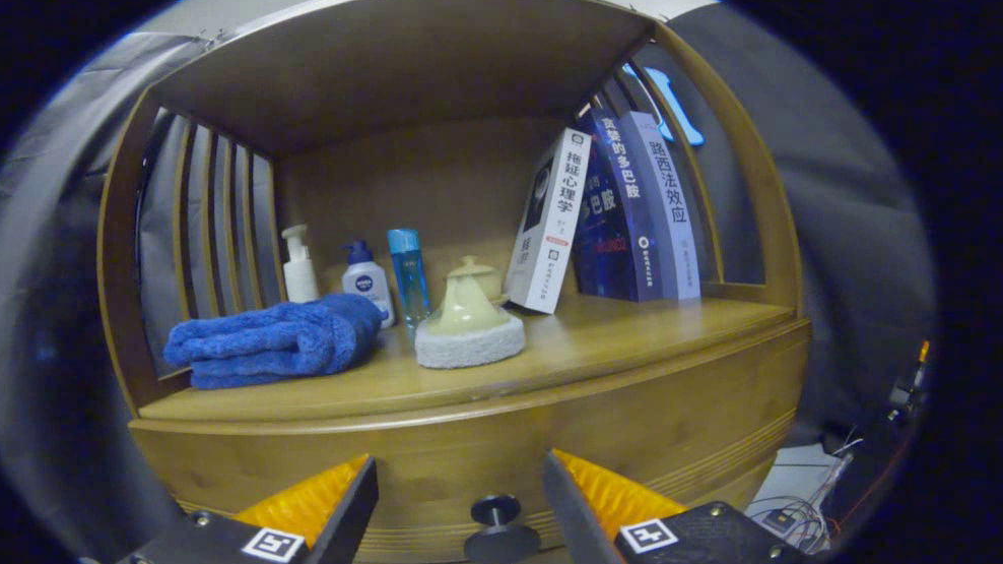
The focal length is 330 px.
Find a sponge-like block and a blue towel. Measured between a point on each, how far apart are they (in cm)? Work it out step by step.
Sponge-like block: at (475, 348), depth: about 19.6 cm
Blue towel: at (290, 340), depth: about 21.2 cm
Offset in the image plane: about 12.7 cm
Depth offset = 21.2 - 19.6 = 1.6 cm
Total distance = sqrt(offset in the image plane^2 + depth offset^2) = sqrt(12.7^2 + 1.6^2) = 12.8 cm
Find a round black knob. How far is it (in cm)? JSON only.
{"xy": [497, 546], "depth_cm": 12.2}
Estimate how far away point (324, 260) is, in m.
0.493
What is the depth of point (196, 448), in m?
0.156
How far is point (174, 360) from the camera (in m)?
0.207
